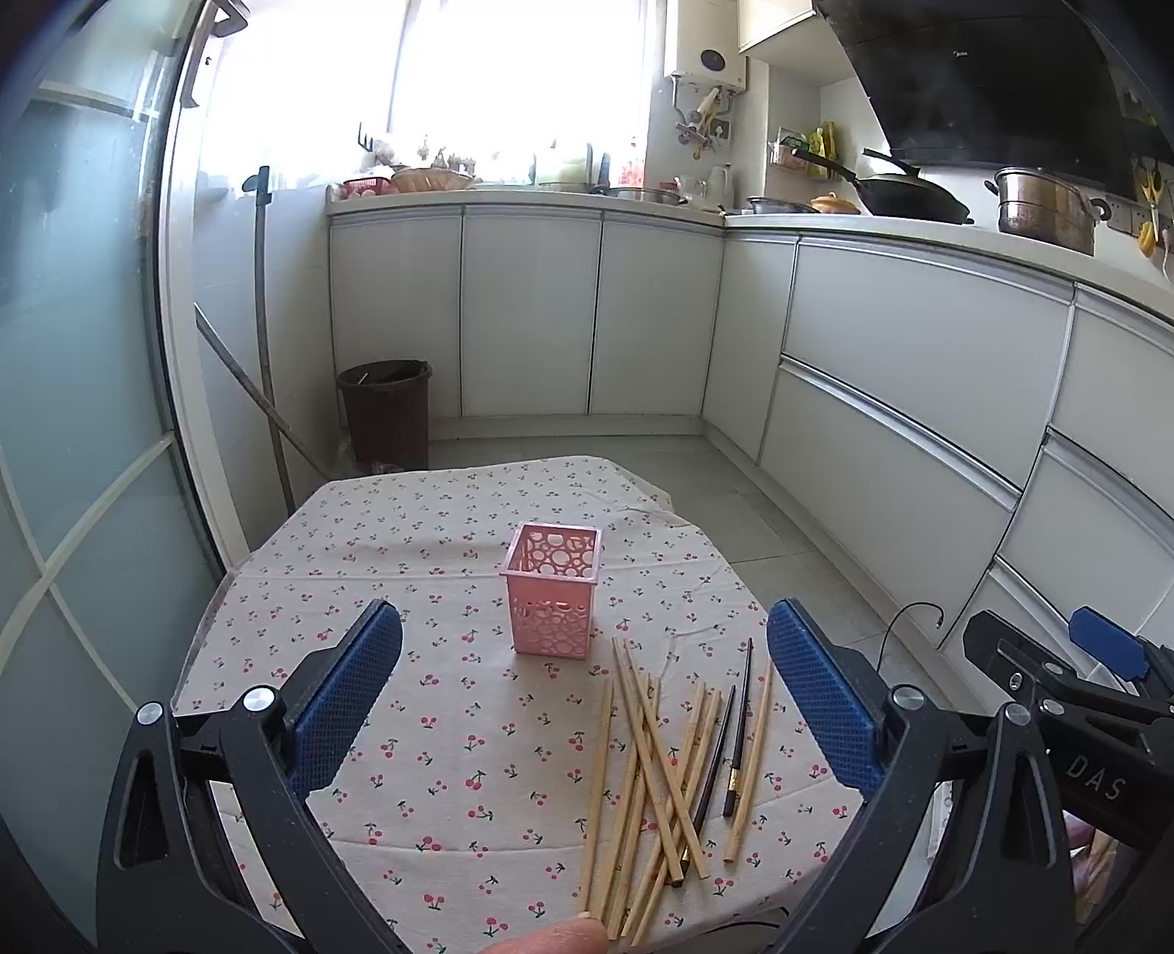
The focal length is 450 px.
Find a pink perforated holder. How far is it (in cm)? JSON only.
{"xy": [552, 614], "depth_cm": 37.0}
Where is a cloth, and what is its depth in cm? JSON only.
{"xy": [454, 813], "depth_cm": 24.8}
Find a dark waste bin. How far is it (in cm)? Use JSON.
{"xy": [385, 395], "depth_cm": 100.8}
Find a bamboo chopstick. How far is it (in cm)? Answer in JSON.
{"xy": [609, 687], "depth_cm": 36.5}
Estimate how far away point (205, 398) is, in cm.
40.9
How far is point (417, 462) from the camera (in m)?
1.159
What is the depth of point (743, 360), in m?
1.255
